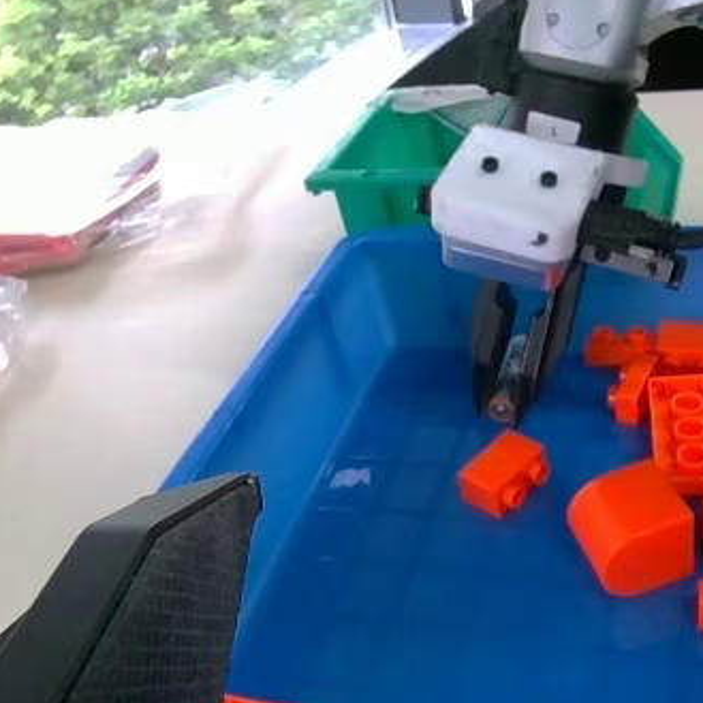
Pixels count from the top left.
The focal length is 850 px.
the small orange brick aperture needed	3.3 centimeters.
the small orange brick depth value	31.0 centimeters.
